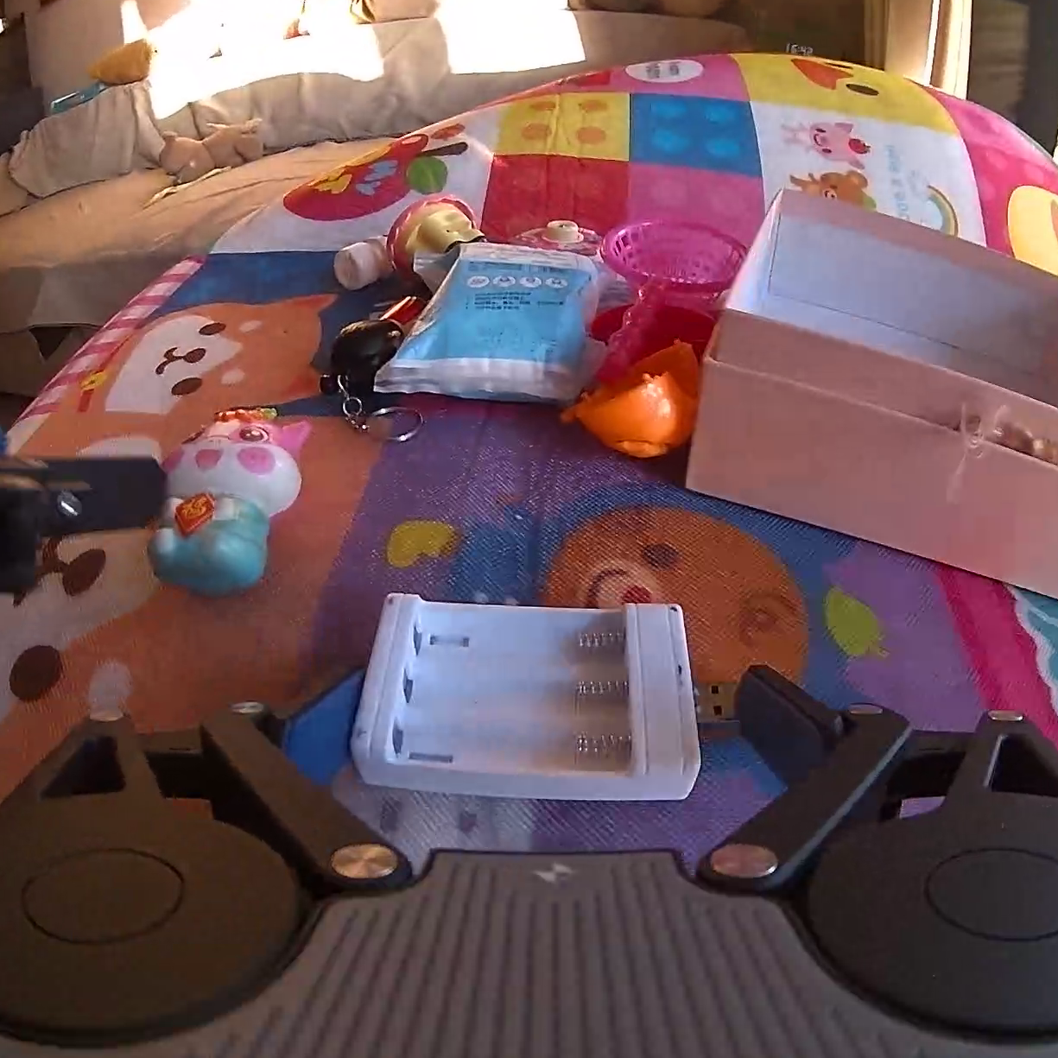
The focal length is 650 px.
Operator: In the picture, would the open pink box at 935,471 be moved right or left to get to the white battery holder at 529,713?
Options: right | left
Robot: left
Operator: Answer up or down. In the frame, which way is the blue packet at 499,325 from the white battery holder at 529,713?
Options: down | up
Robot: up
Operator: In the image, should the white battery holder at 529,713 move up or down to reach the open pink box at 935,471?
Options: down | up
Robot: up
